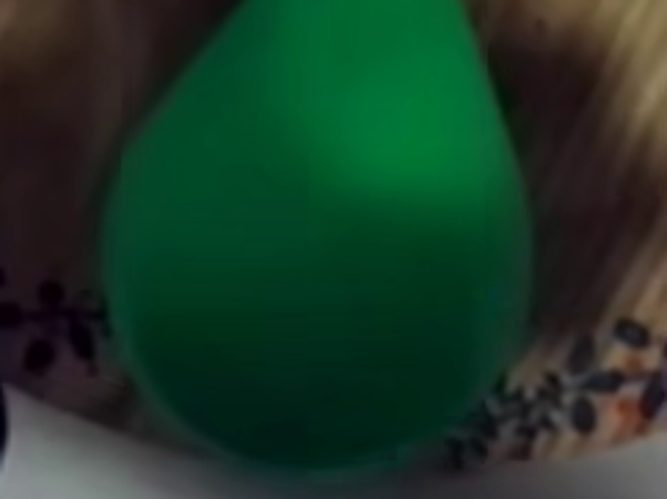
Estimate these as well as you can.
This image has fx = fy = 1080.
For a two-finger grasp, how wide is the pear at pixel 318,224, in inches?
2
